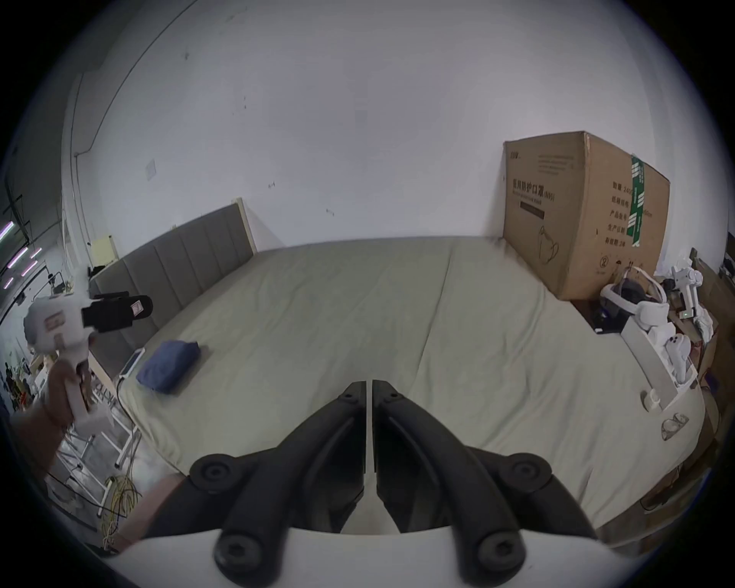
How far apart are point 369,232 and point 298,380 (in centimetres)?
91.3

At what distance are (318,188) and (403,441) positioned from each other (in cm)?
120.7

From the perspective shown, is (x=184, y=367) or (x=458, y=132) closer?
(x=184, y=367)

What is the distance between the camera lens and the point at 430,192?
0.975m

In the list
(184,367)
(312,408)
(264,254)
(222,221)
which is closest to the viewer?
(312,408)

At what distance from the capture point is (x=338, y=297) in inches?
26.11

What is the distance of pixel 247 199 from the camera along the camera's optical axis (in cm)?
115.5

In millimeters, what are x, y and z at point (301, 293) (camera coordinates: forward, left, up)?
(721, 224, 4)

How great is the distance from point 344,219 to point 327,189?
0.192 meters

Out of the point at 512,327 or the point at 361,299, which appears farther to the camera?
the point at 361,299

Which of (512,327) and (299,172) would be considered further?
(299,172)

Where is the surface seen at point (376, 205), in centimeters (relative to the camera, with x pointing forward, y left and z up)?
(106.3, -4.5, 46.0)

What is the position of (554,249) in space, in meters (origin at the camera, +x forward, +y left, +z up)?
(0.519, -0.599, 0.145)

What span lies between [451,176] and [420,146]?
207 millimetres

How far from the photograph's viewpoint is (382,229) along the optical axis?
3.692 feet

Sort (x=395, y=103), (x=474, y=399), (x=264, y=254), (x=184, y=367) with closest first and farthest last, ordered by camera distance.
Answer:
(x=474, y=399) → (x=184, y=367) → (x=395, y=103) → (x=264, y=254)

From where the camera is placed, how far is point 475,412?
298mm

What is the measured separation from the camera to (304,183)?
41.69 inches

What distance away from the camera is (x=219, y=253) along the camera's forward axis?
101.5 cm

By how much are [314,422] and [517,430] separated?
14.02 inches

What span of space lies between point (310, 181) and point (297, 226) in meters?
0.284

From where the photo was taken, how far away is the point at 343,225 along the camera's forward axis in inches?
45.39

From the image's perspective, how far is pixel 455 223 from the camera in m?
1.030
